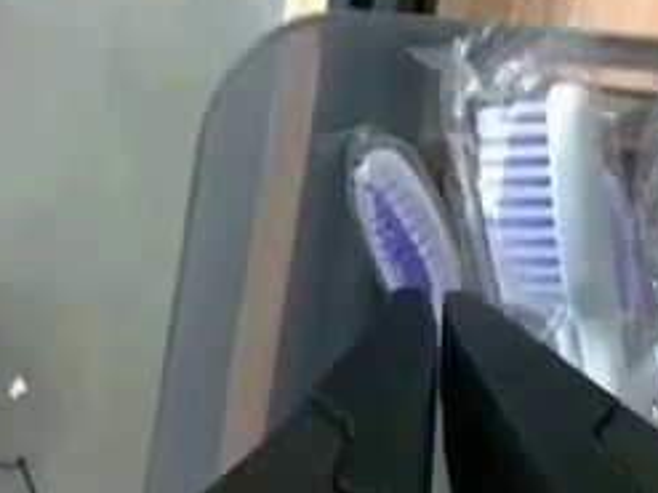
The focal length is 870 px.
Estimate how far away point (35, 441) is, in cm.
147.3
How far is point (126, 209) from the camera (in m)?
1.407
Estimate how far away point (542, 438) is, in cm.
6.9
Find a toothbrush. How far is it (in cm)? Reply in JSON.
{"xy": [542, 134], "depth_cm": 12.2}
